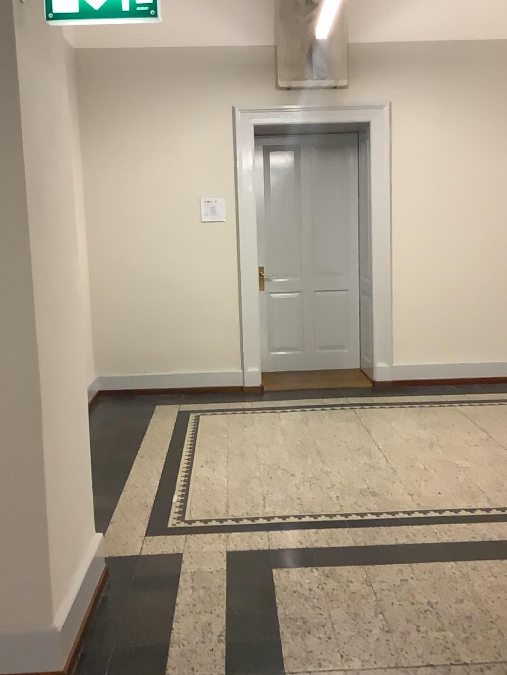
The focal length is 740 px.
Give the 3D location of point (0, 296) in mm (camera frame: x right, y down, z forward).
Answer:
(-803, -130, 2357)

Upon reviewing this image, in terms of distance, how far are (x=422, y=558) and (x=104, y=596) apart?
137 centimetres

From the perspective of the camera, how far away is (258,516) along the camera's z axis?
381cm

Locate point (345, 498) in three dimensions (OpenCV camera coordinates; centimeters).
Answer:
(50, 86, 401)

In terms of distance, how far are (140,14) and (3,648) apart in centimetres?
213

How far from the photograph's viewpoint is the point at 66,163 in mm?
2886

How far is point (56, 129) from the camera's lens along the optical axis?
274cm

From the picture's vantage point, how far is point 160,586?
3.12 metres

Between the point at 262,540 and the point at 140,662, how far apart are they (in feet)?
3.38

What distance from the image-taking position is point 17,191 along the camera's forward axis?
232 cm

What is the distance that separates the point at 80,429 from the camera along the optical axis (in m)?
2.89

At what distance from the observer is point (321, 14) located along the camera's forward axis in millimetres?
4682

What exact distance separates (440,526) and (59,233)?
226 centimetres

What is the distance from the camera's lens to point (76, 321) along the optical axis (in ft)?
9.54

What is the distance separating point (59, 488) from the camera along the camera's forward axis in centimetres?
265

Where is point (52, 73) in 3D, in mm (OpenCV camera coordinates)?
(-740, -974, 2704)
